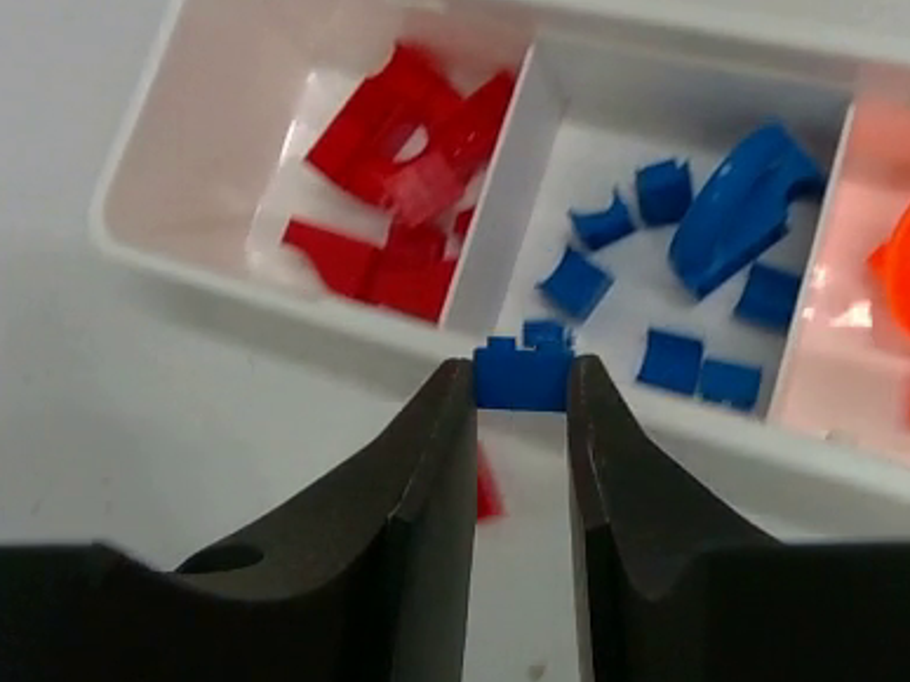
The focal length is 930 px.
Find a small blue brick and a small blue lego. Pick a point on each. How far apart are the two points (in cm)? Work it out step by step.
Small blue brick: pixel (664, 186), depth ~ 25.0 cm
Small blue lego: pixel (671, 368), depth ~ 25.5 cm
Offset across the image ~ 4.9 cm
Depth offset = 25.5 - 25.0 = 0.5 cm
Distance = sqrt(offset across the image**2 + depth offset**2) = sqrt(4.9**2 + 0.5**2) = 4.9 cm
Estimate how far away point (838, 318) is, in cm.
25.1
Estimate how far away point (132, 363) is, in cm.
31.3
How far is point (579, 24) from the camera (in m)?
0.238
